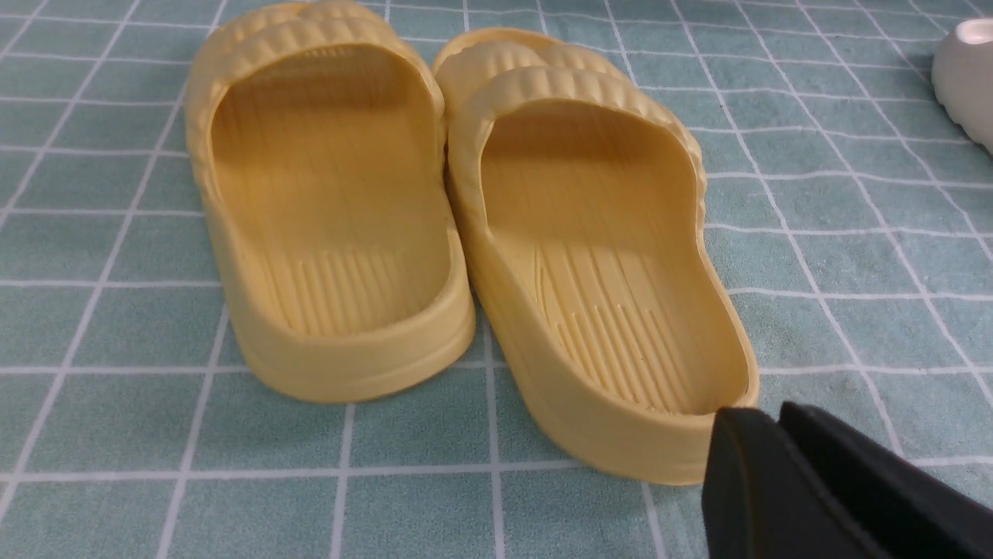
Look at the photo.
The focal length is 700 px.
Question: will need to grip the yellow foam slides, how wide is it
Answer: 96 millimeters

